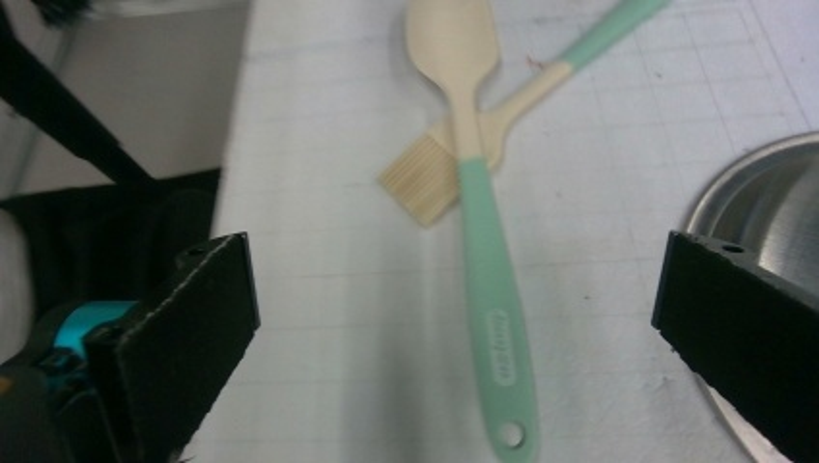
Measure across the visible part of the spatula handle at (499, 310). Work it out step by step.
True span ~ 1.8 cm
Endpoints: (468, 315), (519, 307)
Span in the image = sqrt((519 - 468)**2 + (315 - 307)**2) = 52 px
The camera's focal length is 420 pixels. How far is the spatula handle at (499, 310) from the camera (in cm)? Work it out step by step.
Distance = focal length * true span / span in the image = 420 * 1.8 / 52 = 14.5 cm
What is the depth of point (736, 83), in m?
0.177
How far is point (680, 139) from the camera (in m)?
0.170
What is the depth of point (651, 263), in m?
0.153
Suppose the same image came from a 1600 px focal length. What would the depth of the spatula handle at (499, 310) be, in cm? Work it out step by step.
Distance = focal length * true span / span in the image = 1600 * 1.8 / 52 = 55.4 cm
